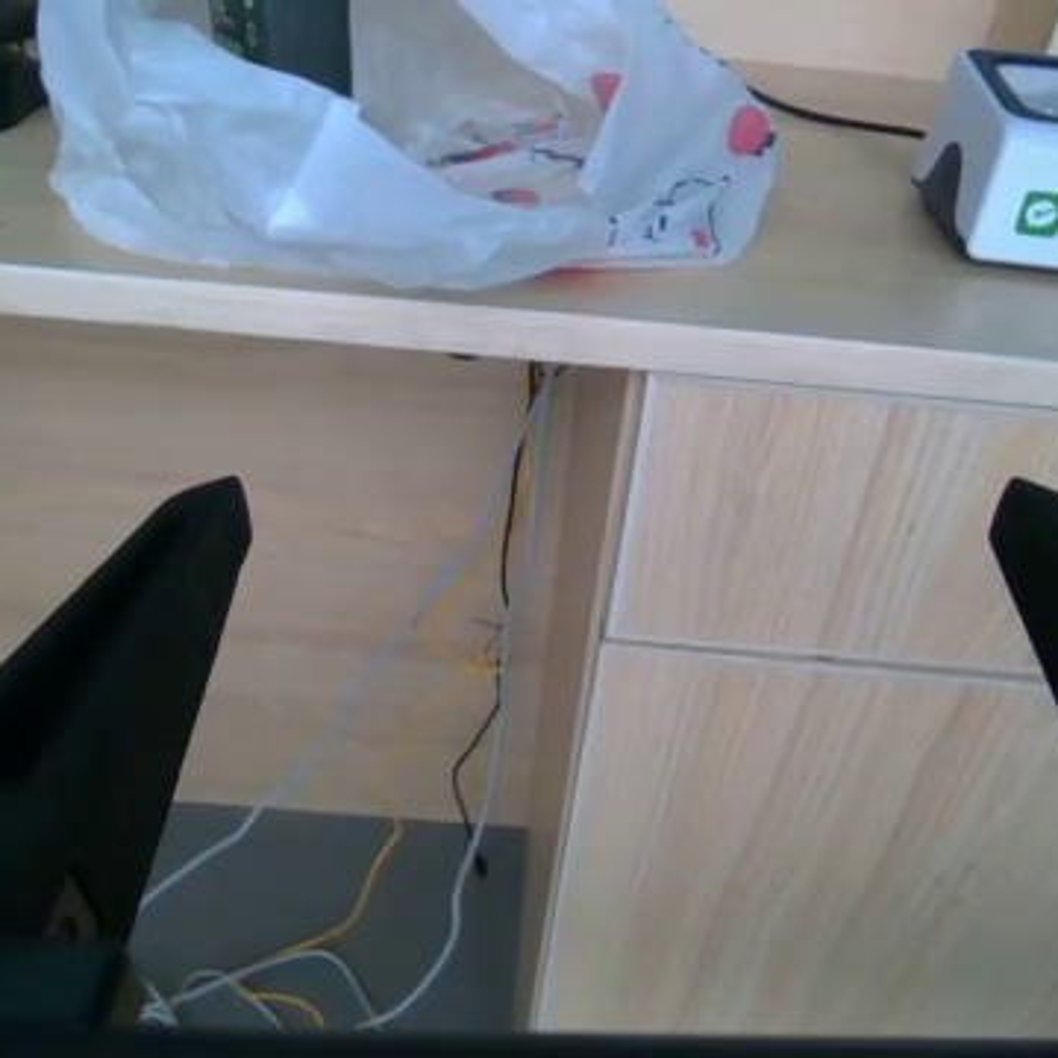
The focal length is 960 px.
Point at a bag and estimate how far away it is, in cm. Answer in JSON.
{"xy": [548, 142], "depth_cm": 46.1}
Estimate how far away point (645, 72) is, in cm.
40.3
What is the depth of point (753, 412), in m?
0.353
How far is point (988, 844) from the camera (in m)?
0.514
